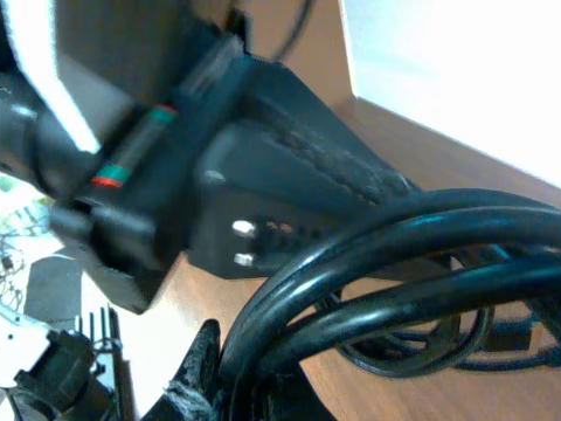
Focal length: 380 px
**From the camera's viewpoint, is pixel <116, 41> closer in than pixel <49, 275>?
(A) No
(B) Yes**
(B) Yes

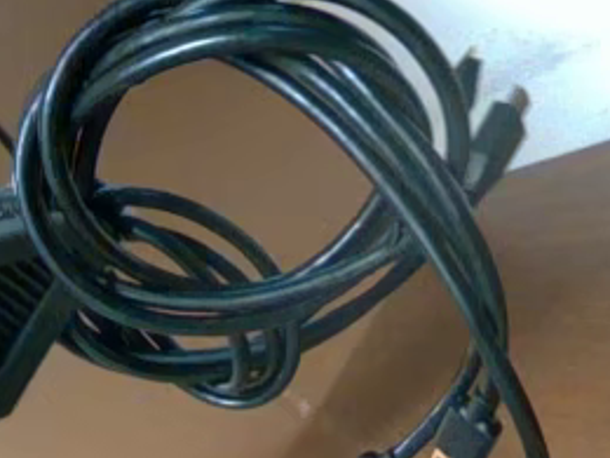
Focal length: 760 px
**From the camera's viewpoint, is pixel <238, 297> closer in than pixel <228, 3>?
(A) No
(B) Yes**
(A) No

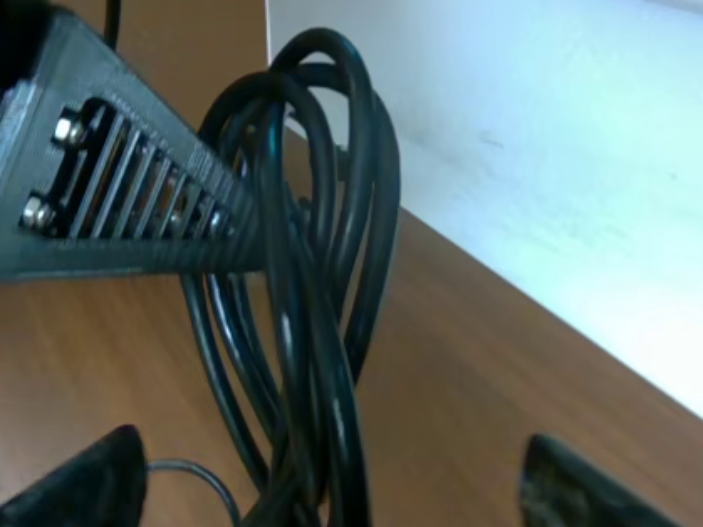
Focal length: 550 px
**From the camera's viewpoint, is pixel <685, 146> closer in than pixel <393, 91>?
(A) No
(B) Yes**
(B) Yes

